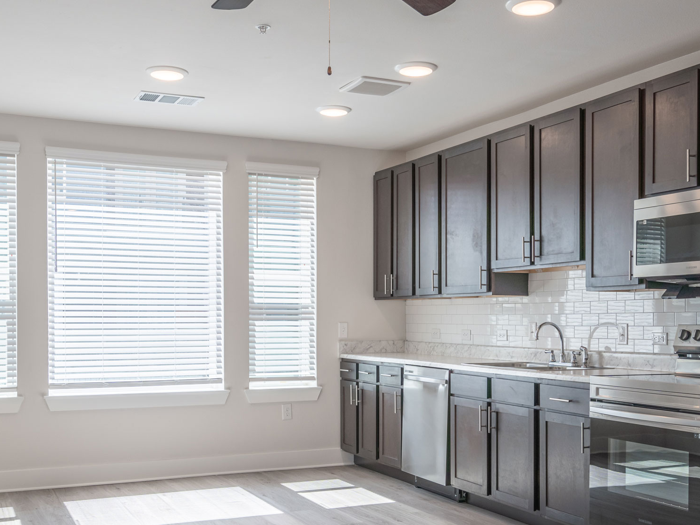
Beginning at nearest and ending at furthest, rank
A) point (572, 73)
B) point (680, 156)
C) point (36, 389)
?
point (680, 156)
point (572, 73)
point (36, 389)

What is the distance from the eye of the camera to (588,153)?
4.67m

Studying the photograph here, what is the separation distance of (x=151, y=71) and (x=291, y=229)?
7.23ft

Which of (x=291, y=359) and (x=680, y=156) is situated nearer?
(x=680, y=156)

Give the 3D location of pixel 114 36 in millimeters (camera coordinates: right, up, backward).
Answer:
(-1115, 1070, -4176)

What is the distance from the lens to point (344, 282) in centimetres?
689

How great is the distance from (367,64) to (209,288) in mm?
2473

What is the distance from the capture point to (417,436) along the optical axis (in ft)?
18.5

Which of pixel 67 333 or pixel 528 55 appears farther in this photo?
pixel 67 333

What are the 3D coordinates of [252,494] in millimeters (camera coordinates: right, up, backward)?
(-622, -1486, -5598)

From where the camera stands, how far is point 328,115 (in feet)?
19.0

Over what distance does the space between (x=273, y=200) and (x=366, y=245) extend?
85cm

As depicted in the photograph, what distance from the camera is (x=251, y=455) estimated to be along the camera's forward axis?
21.1 feet

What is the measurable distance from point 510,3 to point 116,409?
154 inches

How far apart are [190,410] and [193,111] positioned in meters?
2.12

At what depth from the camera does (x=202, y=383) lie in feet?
20.9

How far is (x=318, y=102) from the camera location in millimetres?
5443

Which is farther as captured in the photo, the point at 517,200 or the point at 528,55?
the point at 517,200

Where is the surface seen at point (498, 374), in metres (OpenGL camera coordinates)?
(0.83, -0.62, -4.85)

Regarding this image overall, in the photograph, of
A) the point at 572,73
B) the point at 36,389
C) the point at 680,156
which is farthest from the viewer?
the point at 36,389

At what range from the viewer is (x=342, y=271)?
6882mm

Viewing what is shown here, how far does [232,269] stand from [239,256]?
11cm

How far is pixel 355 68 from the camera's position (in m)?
4.69
